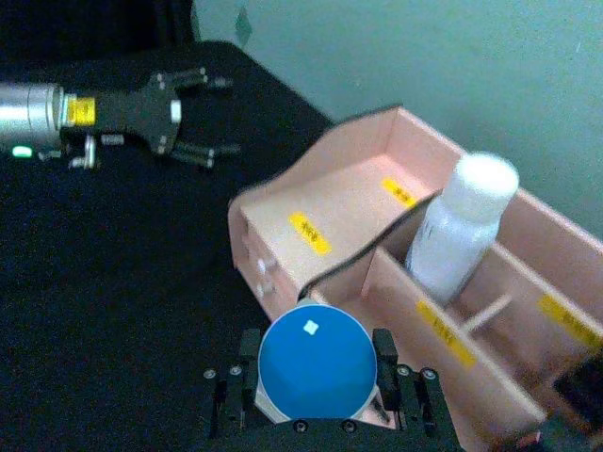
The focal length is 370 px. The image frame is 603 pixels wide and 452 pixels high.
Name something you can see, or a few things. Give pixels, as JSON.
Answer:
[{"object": "blue lid", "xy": [317, 365]}]

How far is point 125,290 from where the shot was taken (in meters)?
0.35

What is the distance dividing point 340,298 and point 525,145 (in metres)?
0.24

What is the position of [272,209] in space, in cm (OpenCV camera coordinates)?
(-2.3, -1.5, 32.7)

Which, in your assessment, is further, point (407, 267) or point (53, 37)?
point (53, 37)

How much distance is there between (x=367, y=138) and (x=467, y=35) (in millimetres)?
145

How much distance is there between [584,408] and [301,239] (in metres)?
0.20

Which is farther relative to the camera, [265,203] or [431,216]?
[265,203]

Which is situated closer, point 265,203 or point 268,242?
point 268,242

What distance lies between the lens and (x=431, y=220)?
233 mm

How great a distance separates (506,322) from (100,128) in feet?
1.17

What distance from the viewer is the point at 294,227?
1.028 feet

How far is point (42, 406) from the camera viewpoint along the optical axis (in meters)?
0.28

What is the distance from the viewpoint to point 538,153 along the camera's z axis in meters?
0.35

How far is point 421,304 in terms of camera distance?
250mm

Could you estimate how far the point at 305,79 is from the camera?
24.51 inches

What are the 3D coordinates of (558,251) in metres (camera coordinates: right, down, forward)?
(0.190, 0.019, 0.270)

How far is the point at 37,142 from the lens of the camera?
1.007ft
